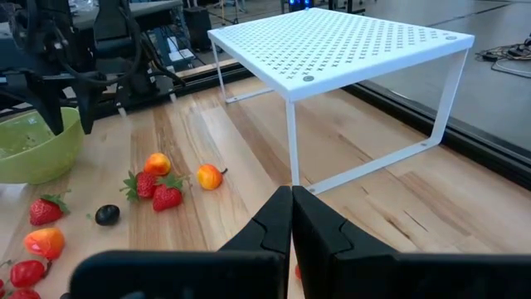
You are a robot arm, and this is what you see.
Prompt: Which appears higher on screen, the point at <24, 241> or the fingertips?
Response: The fingertips are higher in the camera image.

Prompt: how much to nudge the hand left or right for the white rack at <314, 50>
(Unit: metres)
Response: Looks like 0.043 metres right.

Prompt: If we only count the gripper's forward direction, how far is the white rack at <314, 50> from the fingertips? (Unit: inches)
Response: The white rack at <314, 50> is 9.2 inches ahead.

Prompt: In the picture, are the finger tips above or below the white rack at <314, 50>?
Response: In the picture, the finger tips are below the white rack at <314, 50>.

